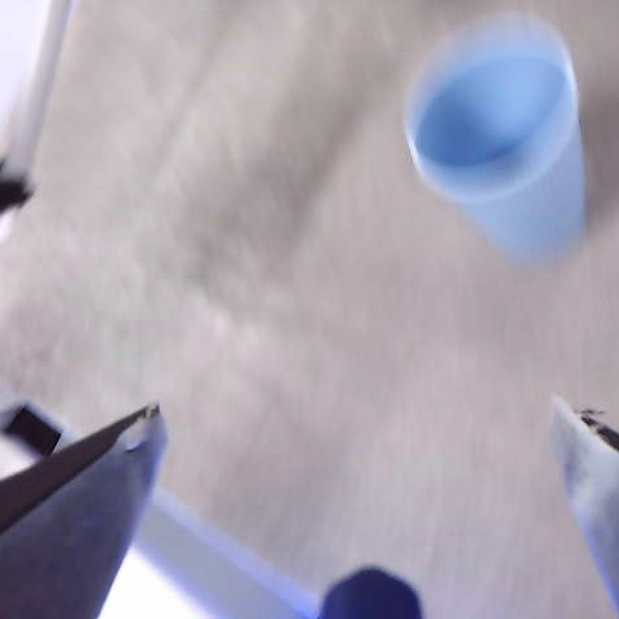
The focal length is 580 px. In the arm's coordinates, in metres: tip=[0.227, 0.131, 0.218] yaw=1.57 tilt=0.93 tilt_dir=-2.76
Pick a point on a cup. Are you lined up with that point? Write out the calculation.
Cup: pixel (494, 134)
Where the gripper would land if lowered straight down: (542, 528)
Offset right in the image: about 0.013 m (measured parallel to the ground, though from here the point appears left of the landing spot)
Offset up in the image: about 0.209 m
Image right, in the arm's axes = (cos(yaw), sin(yaw)) = (cos(1.57), sin(1.57)) = (0.001, 1.000)
Image up, in the arm's axes = (-sin(yaw), cos(yaw)) = (-1.000, 0.001)
Move = offset right * image right + offset up * image up = 0.013 * (0.001, 1.000) + 0.209 * (-1.000, 0.001) = (-0.209, 0.013) m
Goal = tip + move = (0.227, 0.131) + (-0.209, 0.013) = (0.018, 0.144) m
Length of the move = sqrt((-0.209)^2 + 0.013^2) = 0.209 m
Lined up (within 0.02 m)? 0.209 >= 0.02, so no
